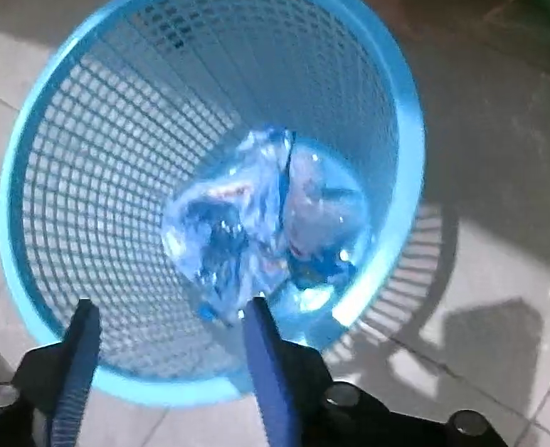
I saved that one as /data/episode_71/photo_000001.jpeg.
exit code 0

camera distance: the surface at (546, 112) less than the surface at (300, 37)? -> no
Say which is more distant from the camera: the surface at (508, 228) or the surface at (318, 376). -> surface at (508, 228)
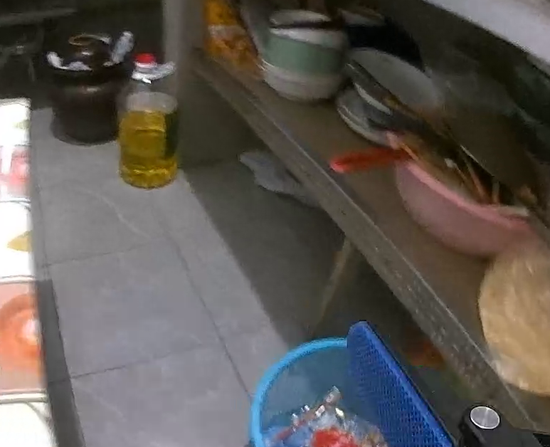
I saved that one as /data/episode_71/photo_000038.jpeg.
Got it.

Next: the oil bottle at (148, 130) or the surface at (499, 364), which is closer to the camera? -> surface at (499, 364)
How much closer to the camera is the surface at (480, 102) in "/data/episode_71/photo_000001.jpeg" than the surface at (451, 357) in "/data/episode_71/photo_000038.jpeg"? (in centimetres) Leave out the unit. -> 10.4
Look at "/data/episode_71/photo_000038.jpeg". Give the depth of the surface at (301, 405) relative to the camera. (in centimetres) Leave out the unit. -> 66.1
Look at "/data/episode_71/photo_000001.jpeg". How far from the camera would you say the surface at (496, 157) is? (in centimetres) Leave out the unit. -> 35.8
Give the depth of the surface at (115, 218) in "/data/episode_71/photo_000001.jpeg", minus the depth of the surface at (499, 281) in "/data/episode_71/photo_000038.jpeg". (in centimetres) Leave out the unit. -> -12.4
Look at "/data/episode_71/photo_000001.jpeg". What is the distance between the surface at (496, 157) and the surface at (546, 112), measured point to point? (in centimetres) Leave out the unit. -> 7.4
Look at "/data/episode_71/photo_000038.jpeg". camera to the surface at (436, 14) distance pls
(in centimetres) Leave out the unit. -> 87.1
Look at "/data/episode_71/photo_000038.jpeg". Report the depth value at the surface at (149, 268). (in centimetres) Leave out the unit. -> 91.7
